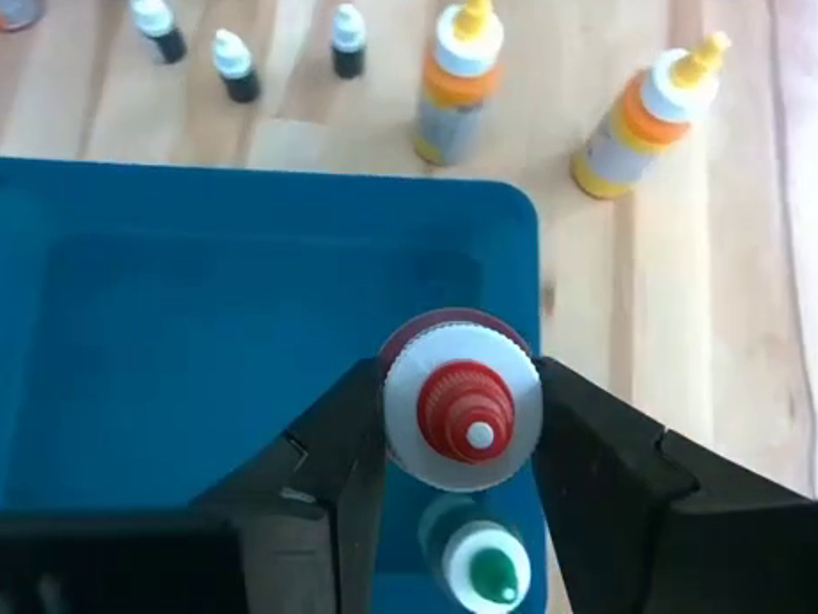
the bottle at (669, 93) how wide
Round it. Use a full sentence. Edge to edge, the bottle at (669, 93) spans 3 cm.
